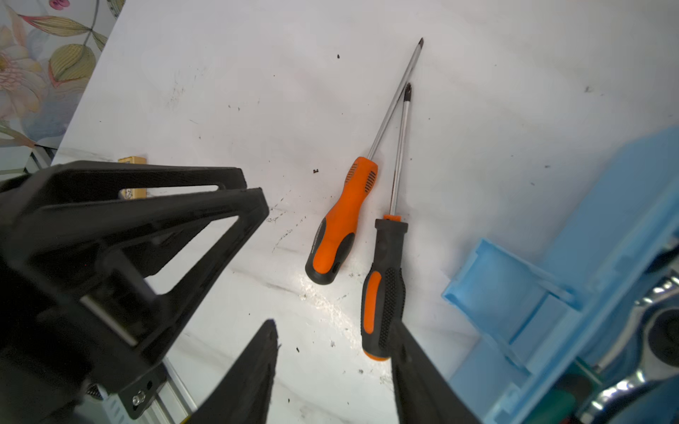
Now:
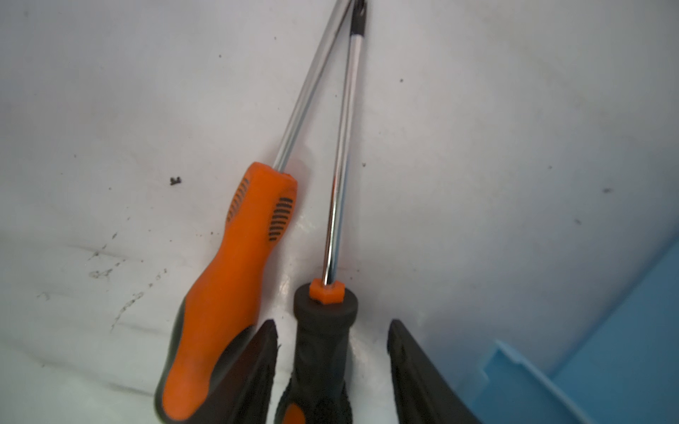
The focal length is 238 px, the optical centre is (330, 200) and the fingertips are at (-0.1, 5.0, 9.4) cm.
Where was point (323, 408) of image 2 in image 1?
[390, 271]
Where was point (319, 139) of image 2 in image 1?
[387, 147]
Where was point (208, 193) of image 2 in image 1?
[330, 177]
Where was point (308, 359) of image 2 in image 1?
[382, 247]
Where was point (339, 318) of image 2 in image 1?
[399, 225]
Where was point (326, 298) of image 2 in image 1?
[392, 218]
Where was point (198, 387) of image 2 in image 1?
[330, 256]
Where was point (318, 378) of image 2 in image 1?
[388, 257]
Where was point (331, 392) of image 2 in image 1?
[394, 265]
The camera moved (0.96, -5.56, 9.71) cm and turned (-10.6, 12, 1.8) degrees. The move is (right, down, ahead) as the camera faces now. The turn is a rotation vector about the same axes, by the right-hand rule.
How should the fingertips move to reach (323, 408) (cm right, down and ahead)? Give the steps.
In image 1: (390, 271)
Lens distortion: small
Without the rotation = (390, 271) rotated by (10.6, -12, -1.8) degrees = (339, 223)
Parallax in y = 223 - 408 = -185 px
Pixels from centre = 223 - 200 = 23 px
Depth = (focal length * move down - pixels from centre * move ahead) / parallax = (238 * (-5.56) - 23 * 9.71) / (-185) = (-1323.28 - 223.33) / (-185) = -1546.61 / (-185) = 8.4 cm
Right of the camera ≈ -0.2 cm
Down from the camera ≈ 6.9 cm
Offset = (right, down, depth) - fingertips = (-0.2, 6.9, 8.4) - (-0.1, 5.0, 9.4) = (-0.1, 1.9, -1.0) cm
Between the fingers? maybe
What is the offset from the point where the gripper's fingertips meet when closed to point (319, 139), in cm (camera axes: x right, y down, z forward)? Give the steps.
In image 1: (387, 147)
Lens distortion: small, but non-square pixels can throw off triangulation
Depth ≈ 9.6 cm
Right of the camera ≈ -0.5 cm
Down from the camera ≈ -2.3 cm
Offset = (right, down, depth) - fingertips = (-0.5, -2.3, 9.6) - (-0.1, 5.0, 9.4) = (-0.4, -7.3, 0.2) cm
Between the fingers? no
